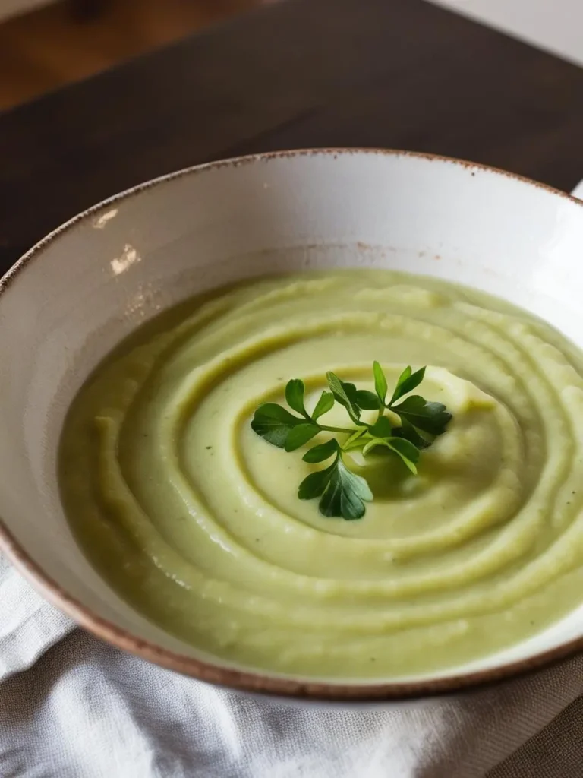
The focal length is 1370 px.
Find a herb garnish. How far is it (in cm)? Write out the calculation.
Position in the image: (360, 436)
Edges: (272, 444), (450, 413)
Span in pixels = √((450 - 272)² + (444 - 413)²) = 181 px
Physical span ≈ 5.7 cm
Distance = focal length × physical span / span in pixels = 1370 × 5.7 / 181 = 43.1 cm
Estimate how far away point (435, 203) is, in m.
0.525
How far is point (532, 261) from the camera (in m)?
0.513
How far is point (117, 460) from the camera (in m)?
0.441
